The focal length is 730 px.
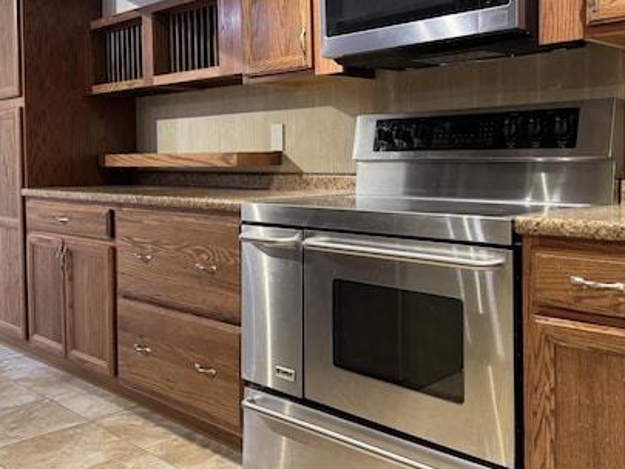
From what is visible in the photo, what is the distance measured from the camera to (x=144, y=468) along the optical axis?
8.23ft

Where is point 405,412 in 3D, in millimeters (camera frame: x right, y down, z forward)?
(239, 456, 1899)

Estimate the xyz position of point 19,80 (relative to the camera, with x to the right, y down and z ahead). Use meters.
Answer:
(-1.49, -0.78, 3.76)

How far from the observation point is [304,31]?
2510 mm

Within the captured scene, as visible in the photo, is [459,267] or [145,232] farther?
[145,232]

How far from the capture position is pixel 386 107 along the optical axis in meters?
2.64

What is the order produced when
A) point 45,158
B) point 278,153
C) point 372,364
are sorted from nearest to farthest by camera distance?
point 372,364, point 278,153, point 45,158

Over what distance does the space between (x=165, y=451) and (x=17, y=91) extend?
212 cm

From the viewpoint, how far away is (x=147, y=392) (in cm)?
294

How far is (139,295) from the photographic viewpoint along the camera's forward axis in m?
2.91

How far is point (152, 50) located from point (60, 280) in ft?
3.76

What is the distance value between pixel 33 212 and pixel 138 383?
1216mm

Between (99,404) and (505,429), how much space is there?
198 centimetres

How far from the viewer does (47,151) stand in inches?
150

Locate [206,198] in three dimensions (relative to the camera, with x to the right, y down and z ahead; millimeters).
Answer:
(-373, -130, 2595)

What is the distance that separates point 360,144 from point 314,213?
622 mm

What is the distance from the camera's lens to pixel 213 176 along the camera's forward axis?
351cm

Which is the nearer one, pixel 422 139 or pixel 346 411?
pixel 346 411

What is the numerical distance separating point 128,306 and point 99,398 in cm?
52

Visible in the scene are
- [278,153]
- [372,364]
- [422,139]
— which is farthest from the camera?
[278,153]

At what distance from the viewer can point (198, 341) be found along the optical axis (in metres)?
2.62

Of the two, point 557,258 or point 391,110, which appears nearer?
point 557,258

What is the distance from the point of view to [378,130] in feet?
8.46
